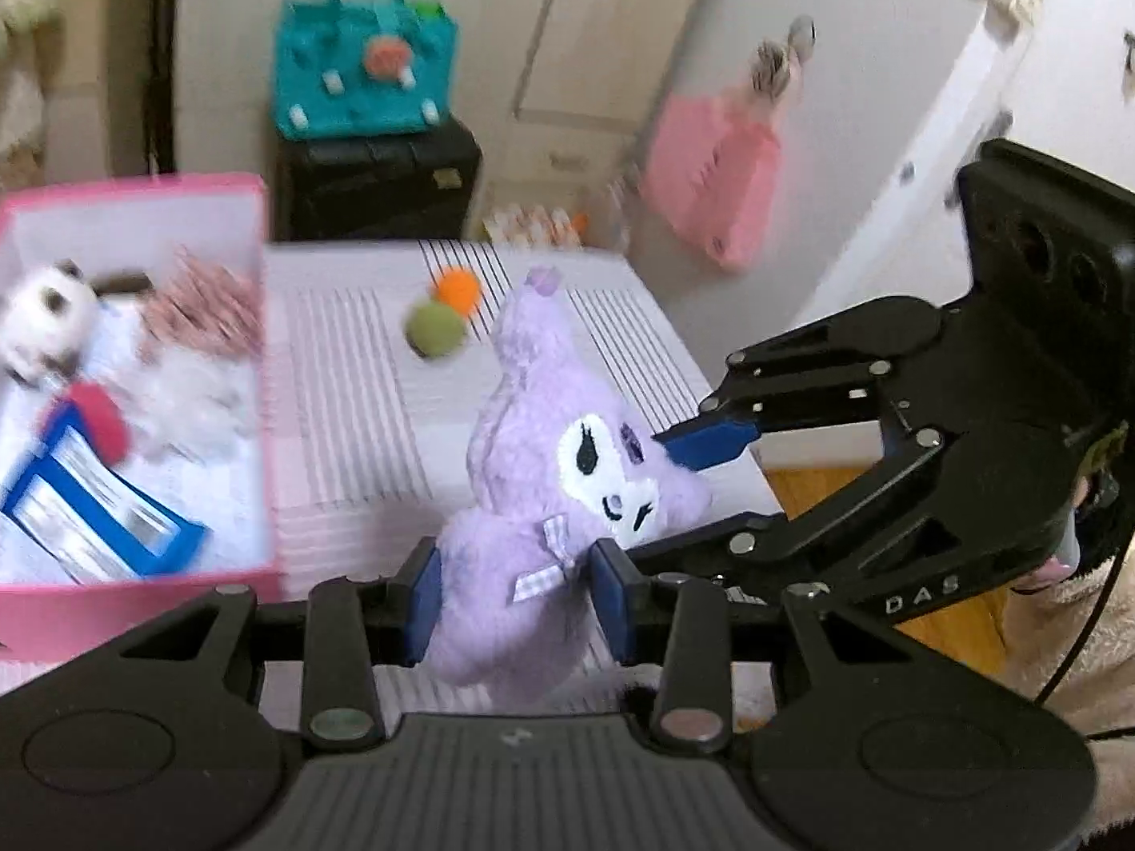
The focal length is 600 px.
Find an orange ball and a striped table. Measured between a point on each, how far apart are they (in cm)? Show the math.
Orange ball: at (459, 291), depth ≈ 45.2 cm
Striped table: at (347, 399), depth ≈ 39.5 cm
Offset in the image plane ≈ 11.0 cm
Depth offset = 45.2 - 39.5 = 5.7 cm
Distance = √(offset in the image plane² + depth offset²) = √(11.0² + 5.7²) = 12.4 cm
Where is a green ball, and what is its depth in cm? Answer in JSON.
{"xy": [435, 329], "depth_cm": 42.5}
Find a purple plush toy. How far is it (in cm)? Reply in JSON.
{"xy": [547, 471], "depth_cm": 15.3}
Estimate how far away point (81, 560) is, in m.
0.25
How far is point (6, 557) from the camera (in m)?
0.24
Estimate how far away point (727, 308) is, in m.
1.10
